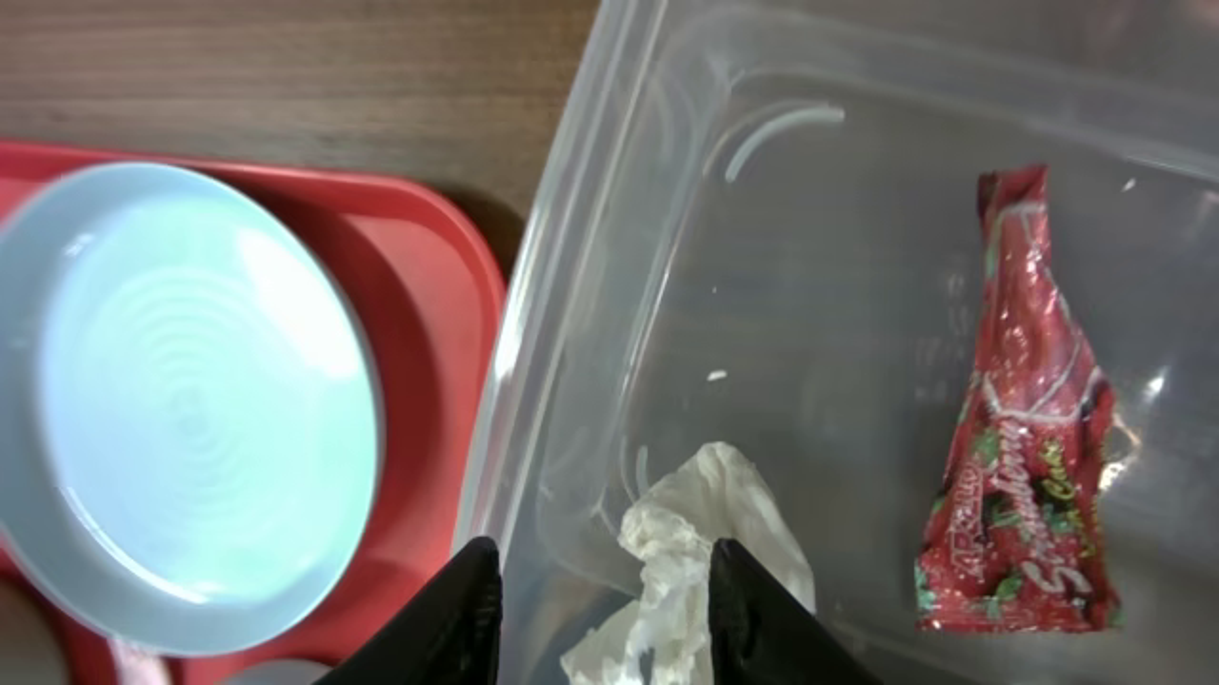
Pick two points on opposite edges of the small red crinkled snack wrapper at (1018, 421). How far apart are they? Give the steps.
True size ≈ 13.2 cm
Endpoints: (1018, 170), (1018, 630)
Size in the image = 630 − 170 = 460 px
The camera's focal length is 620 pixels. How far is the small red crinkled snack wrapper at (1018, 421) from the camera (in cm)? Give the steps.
Depth = focal length × true size ÷ size in the image = 620 × 13.2 ÷ 460 = 17.8 cm
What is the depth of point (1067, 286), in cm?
17.8
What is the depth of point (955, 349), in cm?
18.6
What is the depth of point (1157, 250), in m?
0.17
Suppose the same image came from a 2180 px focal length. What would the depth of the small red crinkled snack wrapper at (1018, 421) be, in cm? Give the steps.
Depth = focal length × true size ÷ size in the image = 2180 × 13.2 ÷ 460 = 62.6 cm
